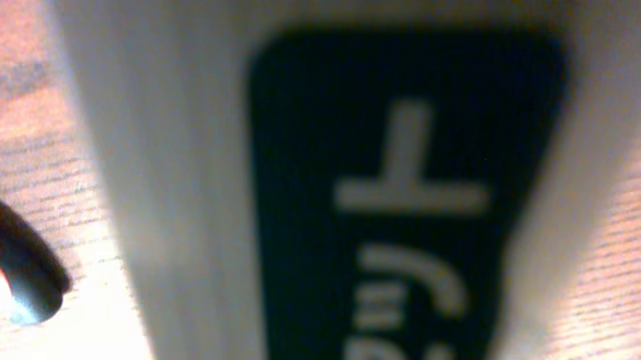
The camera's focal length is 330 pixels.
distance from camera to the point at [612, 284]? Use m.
Roughly 0.114 m.

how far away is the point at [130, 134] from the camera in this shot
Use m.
Roughly 0.086 m.

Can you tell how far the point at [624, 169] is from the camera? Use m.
Roughly 0.094 m.

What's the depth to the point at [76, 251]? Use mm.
Roughly 102 mm.

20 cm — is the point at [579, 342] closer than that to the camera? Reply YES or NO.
YES.

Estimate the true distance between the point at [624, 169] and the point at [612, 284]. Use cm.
Roughly 4.7 cm.

